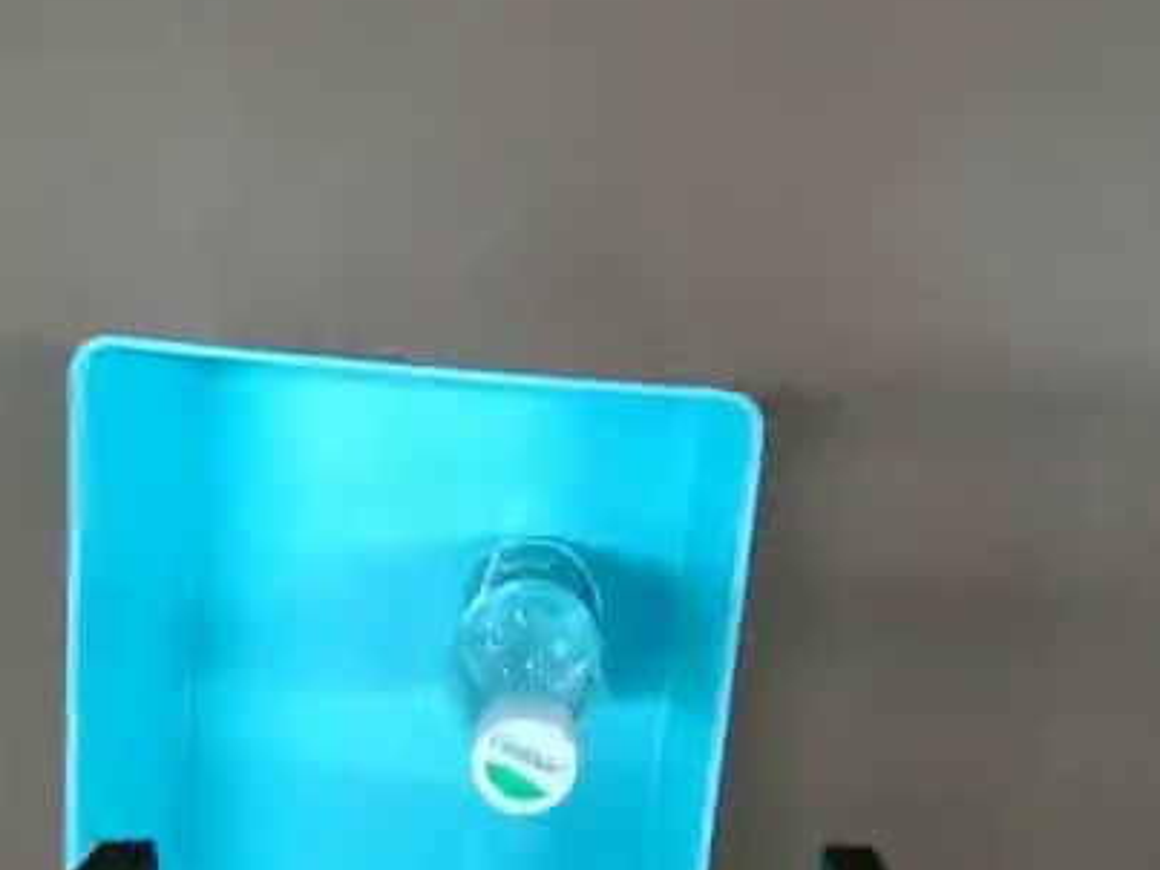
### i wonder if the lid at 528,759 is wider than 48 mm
Nope

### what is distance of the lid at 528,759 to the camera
32 cm.

